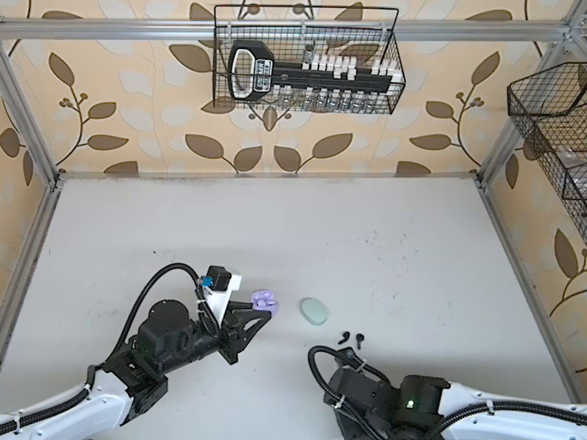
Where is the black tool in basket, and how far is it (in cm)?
(254, 71), 84.8 cm
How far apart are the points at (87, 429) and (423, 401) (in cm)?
41.6
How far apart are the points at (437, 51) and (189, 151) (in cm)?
62.6
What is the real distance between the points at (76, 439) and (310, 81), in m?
0.693
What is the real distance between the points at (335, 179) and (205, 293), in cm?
65.1
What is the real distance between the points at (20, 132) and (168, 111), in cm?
37.0
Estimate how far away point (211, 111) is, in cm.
110.6
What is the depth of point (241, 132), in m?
1.158
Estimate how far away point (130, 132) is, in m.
1.152
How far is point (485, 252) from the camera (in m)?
1.076
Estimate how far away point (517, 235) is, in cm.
115.6
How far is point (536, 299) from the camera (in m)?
1.043
